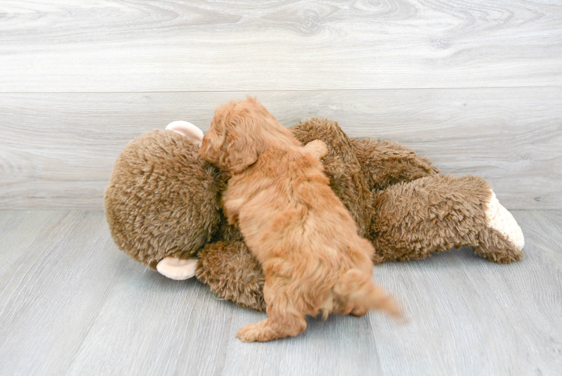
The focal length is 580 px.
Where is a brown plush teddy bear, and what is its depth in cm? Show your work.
Location: (356, 173)
Edges: (107, 207), (511, 216)
Size in the image = √((511 - 107)² + (216 - 207)²) = 404 px
Real size ≈ 58.9 cm
Distance from the camera = focal length × real size / size in the image = 580 × 58.9 / 404 = 84.6 cm
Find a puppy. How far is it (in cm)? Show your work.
Location: (291, 223)
Edges: (232, 101), (334, 313)
Size in the image = √((334 - 232)² + (313 - 101)²) = 235 px
Real size ≈ 29.5 cm
Distance from the camera = focal length × real size / size in the image = 580 × 29.5 / 235 = 72.8 cm
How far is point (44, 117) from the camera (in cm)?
97.7
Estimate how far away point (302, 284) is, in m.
0.686
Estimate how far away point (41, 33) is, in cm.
93.1
